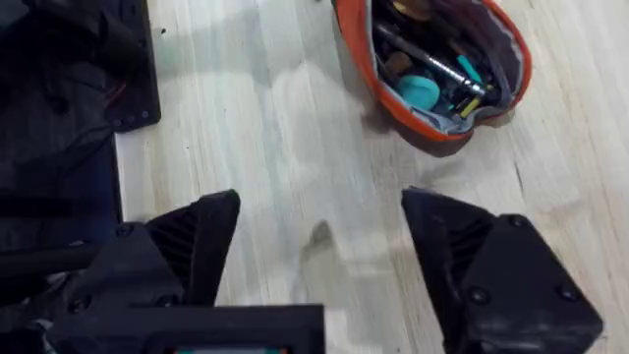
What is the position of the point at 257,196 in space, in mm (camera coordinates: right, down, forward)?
(-70, 28, 408)

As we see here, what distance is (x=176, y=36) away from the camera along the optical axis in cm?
46.2

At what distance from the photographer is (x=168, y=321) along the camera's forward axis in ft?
0.318

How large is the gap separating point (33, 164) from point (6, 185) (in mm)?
172

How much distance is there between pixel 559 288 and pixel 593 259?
0.286 meters

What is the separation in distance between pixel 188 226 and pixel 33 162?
6.241ft

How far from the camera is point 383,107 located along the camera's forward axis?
385mm

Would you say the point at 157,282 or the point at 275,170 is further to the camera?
the point at 275,170

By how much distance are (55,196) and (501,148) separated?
1761 millimetres

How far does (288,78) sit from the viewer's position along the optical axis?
416 mm

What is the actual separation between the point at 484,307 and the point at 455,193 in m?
0.274

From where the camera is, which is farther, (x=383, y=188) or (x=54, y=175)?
(x=54, y=175)

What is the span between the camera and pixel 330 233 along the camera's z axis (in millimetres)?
382

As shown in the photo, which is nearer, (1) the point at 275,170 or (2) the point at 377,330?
(2) the point at 377,330

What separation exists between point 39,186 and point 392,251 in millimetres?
1772

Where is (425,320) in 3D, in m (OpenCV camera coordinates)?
(0.103, 0.144, 0.349)

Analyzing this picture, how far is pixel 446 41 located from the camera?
348 millimetres

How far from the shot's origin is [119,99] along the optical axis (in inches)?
17.98

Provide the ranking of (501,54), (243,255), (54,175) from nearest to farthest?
(501,54), (243,255), (54,175)

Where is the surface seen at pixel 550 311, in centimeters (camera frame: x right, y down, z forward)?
(6.2, 3.7, 9.6)

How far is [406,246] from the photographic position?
1.186 ft

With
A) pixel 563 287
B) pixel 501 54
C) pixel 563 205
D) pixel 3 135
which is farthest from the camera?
pixel 3 135

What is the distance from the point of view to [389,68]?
0.353m
